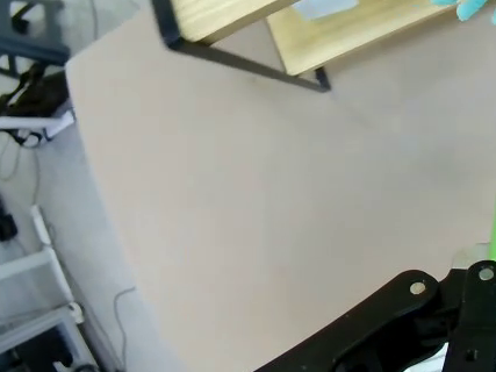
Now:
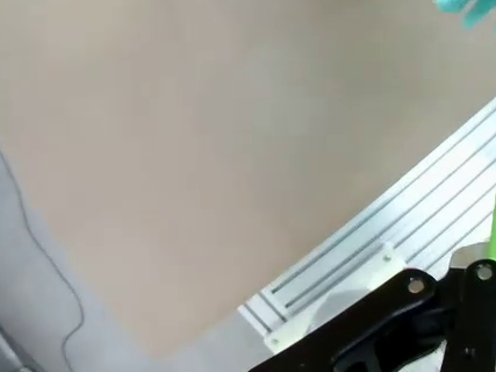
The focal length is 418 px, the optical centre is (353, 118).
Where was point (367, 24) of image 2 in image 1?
[433, 239]
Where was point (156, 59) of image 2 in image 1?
[249, 213]
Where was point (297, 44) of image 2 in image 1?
[369, 240]
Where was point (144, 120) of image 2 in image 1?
[231, 255]
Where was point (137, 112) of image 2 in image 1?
[226, 247]
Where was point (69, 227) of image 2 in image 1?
[154, 302]
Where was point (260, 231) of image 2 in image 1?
hidden
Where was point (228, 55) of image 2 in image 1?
[309, 231]
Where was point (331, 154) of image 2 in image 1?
hidden
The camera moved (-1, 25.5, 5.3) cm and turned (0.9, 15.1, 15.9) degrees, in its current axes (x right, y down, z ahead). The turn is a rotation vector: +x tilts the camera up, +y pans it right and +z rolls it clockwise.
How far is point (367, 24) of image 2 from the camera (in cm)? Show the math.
Same point in image 1: (433, 239)
Lens distortion: too large to triangulate
Estimated depth ≈ 47.2 cm
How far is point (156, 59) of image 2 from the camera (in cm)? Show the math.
Same point in image 1: (249, 213)
Lens distortion: too large to triangulate
Estimated depth ≈ 43.7 cm
